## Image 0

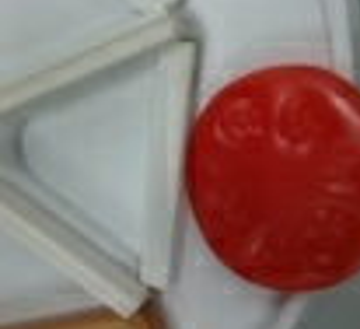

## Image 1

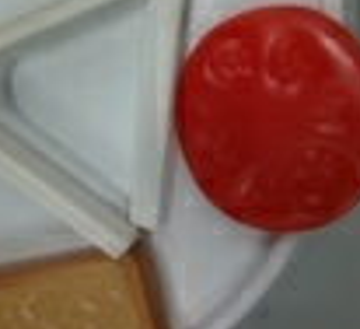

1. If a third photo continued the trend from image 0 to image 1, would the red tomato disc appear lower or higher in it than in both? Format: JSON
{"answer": "higher"}
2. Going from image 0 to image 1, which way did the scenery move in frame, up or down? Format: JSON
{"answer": "up"}
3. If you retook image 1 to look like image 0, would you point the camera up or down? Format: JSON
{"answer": "up"}
